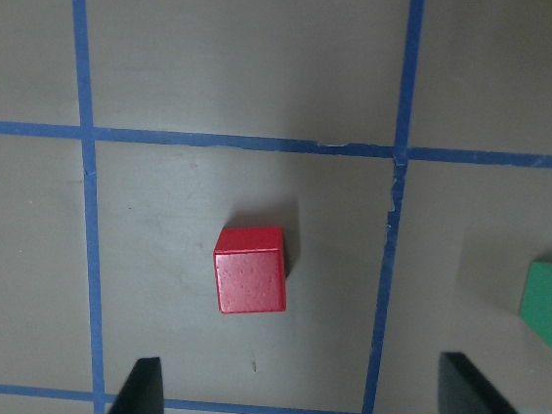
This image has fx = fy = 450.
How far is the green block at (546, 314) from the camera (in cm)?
34.2
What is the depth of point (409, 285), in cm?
37.1
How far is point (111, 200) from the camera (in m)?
0.362
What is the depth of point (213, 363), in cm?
39.7
